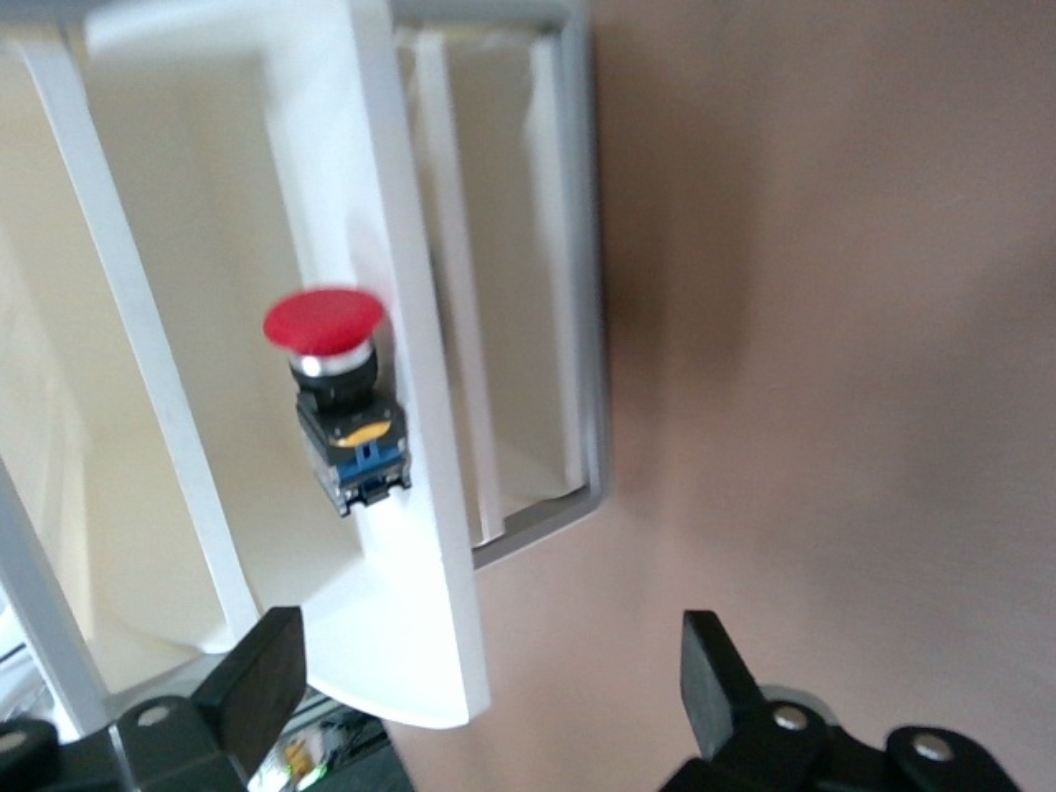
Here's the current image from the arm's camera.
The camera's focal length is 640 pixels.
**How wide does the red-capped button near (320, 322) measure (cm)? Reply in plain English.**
About 3.9 centimeters.

